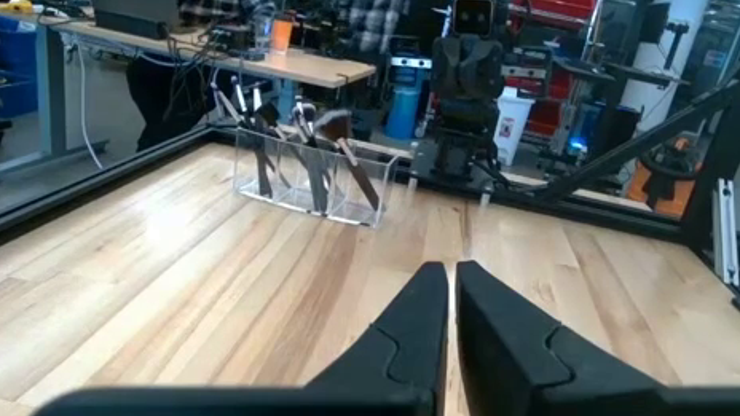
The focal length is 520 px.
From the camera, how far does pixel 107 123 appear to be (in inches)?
124.08

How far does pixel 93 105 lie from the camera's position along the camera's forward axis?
3319 mm

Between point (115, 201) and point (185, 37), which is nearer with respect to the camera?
point (115, 201)

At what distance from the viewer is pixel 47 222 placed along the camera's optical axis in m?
0.49

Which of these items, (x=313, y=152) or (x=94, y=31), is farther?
(x=94, y=31)

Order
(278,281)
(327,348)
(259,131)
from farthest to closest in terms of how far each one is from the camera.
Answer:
(259,131), (278,281), (327,348)

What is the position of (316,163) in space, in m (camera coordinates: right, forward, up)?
(-0.060, 0.594, 0.051)

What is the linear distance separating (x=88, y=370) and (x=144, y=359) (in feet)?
0.10

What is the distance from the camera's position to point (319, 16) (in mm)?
2603

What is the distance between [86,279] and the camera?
0.42m

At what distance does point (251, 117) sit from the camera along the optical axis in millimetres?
630

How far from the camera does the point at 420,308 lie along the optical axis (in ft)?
0.27

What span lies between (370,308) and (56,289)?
24.1 cm

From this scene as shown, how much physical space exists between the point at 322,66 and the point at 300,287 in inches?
73.20

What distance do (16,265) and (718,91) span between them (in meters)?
0.80

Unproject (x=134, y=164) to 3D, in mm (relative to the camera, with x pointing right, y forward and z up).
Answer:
(-272, 618, 50)

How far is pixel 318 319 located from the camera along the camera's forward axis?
419 mm

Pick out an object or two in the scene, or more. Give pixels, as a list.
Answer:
- clear organizer (287, 172)
